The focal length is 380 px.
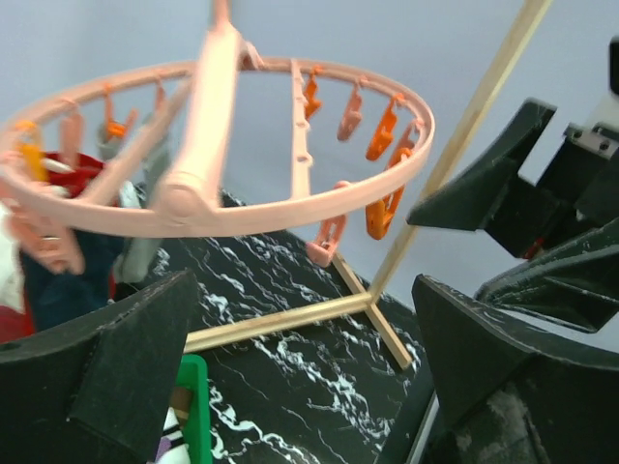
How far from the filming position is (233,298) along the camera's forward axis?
0.676 m

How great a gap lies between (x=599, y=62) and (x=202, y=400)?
0.691 metres

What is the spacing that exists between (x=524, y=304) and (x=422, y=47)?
0.528 metres

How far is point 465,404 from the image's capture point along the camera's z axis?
10.3 centimetres

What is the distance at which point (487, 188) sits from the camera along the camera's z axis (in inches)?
10.78

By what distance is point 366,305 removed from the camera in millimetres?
719

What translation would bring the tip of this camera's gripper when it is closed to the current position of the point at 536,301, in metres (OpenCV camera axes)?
(0.129, 0.018, 0.061)

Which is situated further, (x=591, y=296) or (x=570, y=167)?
(x=570, y=167)

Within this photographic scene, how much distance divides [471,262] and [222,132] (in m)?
0.628

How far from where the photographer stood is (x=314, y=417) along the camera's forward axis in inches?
21.65

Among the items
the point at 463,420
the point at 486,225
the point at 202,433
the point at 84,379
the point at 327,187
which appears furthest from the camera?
the point at 327,187

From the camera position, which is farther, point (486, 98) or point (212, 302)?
point (212, 302)

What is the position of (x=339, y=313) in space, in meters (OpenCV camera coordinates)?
(0.054, 0.144, 0.695)

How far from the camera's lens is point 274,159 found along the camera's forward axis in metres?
0.864

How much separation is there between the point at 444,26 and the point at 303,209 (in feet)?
1.729

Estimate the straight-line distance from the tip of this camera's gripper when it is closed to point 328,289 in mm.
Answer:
609

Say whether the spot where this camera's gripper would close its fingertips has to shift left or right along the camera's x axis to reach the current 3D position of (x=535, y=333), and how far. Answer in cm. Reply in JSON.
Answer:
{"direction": "right", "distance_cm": 5.5}

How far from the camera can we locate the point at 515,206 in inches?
10.92

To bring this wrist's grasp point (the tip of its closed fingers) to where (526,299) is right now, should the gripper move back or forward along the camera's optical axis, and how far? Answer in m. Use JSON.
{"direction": "forward", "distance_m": 0.058}

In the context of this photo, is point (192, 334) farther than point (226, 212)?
Yes

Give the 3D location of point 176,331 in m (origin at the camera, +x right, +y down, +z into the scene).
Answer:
(-0.045, 0.032, 0.126)

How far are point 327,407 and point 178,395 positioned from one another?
0.216m

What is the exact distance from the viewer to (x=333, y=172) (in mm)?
794

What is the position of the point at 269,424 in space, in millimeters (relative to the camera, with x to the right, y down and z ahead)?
(-58, 265, 524)

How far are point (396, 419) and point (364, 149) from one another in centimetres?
47.9

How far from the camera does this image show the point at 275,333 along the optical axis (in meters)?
0.641

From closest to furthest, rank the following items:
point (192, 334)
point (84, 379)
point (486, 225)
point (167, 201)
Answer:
point (84, 379) < point (167, 201) < point (486, 225) < point (192, 334)
